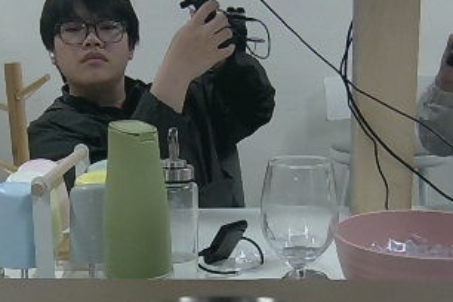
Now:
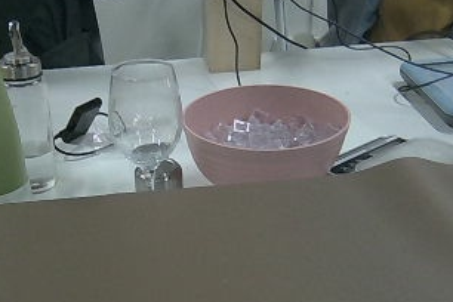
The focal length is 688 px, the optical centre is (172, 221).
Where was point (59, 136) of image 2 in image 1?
[202, 255]
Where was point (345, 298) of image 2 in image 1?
out of view
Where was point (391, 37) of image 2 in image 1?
out of view
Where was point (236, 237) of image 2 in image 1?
out of view
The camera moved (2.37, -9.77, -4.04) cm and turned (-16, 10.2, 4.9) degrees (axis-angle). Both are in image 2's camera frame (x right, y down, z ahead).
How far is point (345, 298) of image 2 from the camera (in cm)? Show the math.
Match in image 1: out of view, so can't triangulate
Depth by eye ≈ 50.0 cm
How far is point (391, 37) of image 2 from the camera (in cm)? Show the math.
Match in image 1: out of view, so can't triangulate
Depth by eye ≈ 150.7 cm
